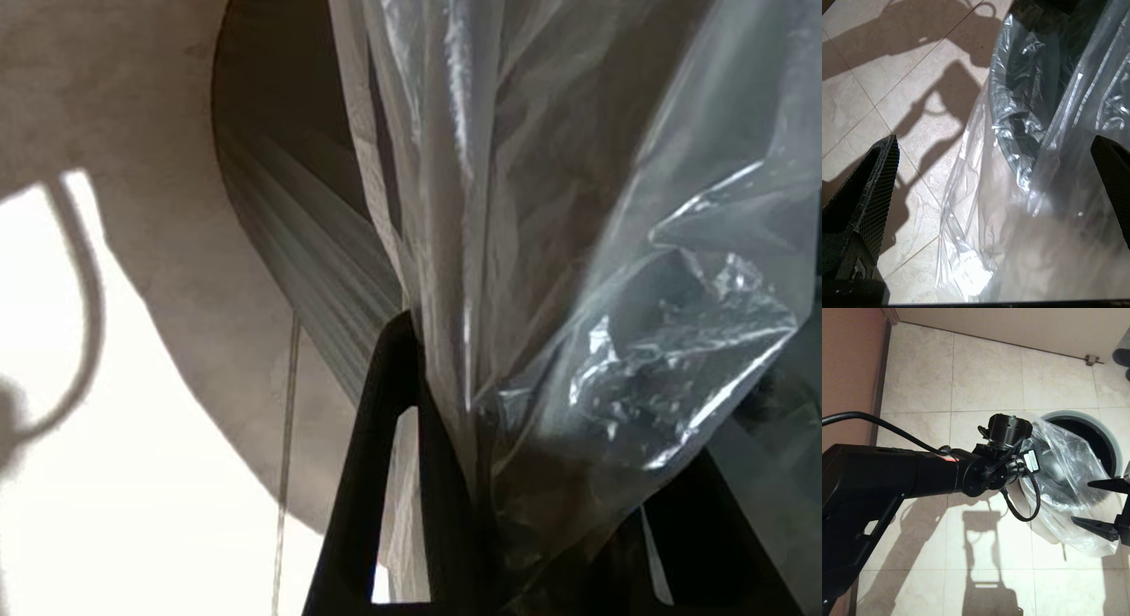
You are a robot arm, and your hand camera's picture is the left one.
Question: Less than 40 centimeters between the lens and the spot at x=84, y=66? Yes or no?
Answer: Yes.

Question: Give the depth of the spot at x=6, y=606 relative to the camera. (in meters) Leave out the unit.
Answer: 0.376

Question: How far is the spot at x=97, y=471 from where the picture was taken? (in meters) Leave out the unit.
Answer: 0.375

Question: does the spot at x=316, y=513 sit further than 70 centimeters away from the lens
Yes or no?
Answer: No.

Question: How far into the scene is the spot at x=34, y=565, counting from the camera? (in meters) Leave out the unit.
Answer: 0.376

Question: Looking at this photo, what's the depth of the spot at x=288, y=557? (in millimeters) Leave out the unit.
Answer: 428

